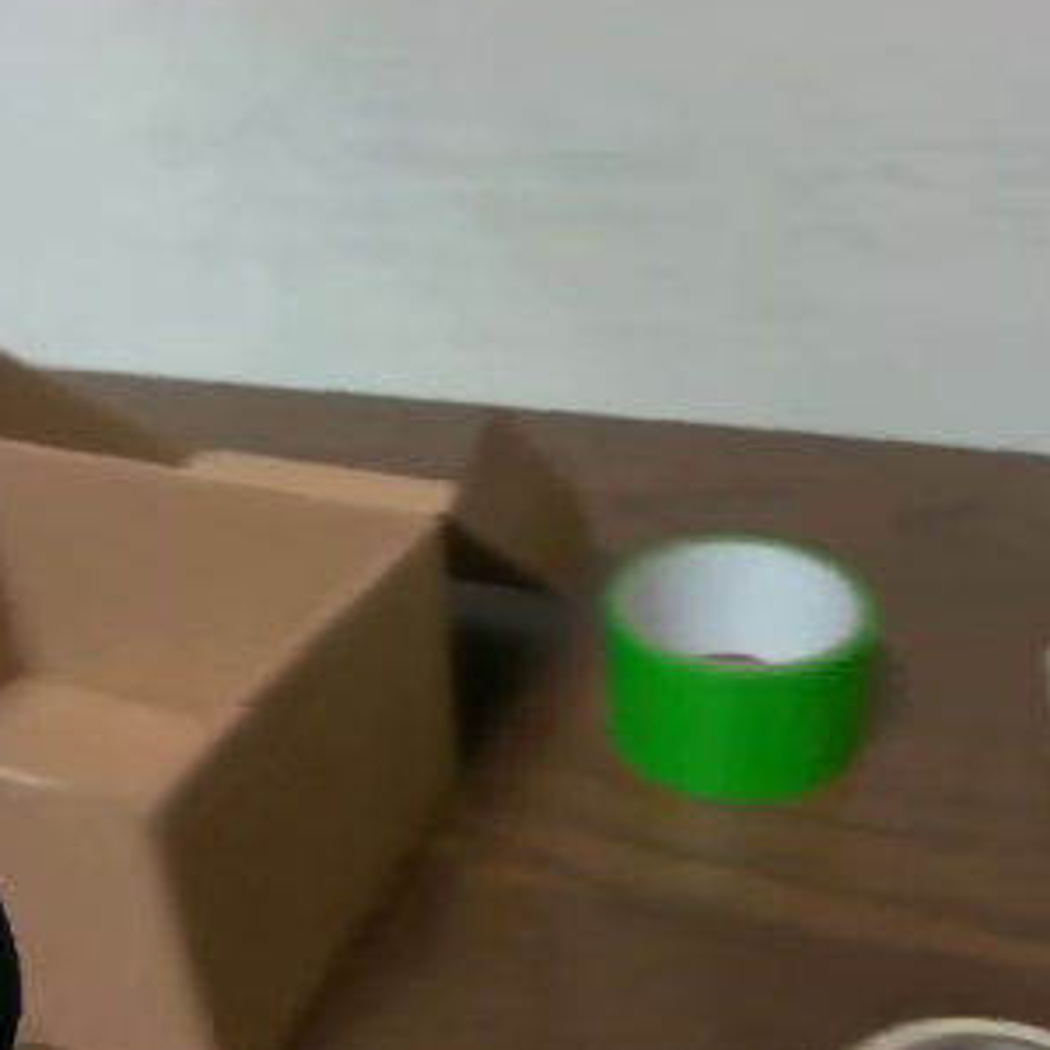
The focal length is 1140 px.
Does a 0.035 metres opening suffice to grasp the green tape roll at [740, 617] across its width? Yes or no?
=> no
